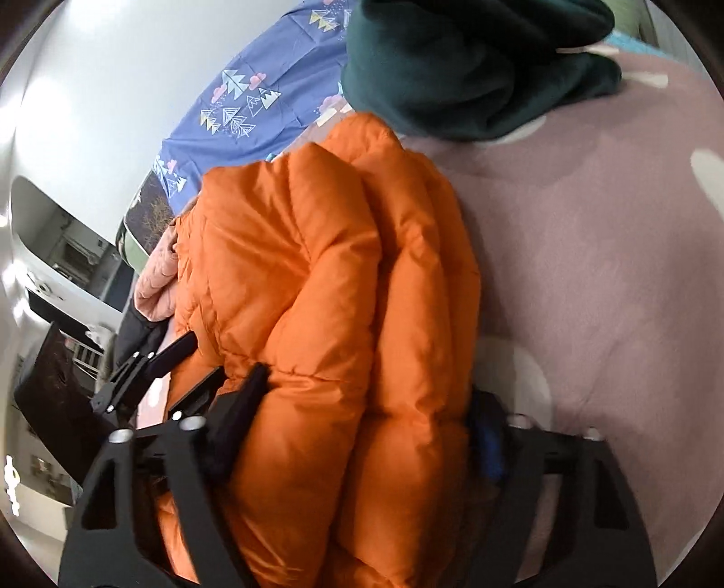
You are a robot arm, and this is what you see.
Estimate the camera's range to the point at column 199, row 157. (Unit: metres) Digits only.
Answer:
0.959
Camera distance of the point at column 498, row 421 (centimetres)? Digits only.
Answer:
7.9
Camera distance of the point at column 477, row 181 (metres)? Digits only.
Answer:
0.166
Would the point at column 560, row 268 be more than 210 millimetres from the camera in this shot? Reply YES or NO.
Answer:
NO
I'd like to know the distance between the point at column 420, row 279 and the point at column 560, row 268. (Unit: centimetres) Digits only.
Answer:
7.8
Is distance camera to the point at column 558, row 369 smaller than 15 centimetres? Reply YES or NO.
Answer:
YES
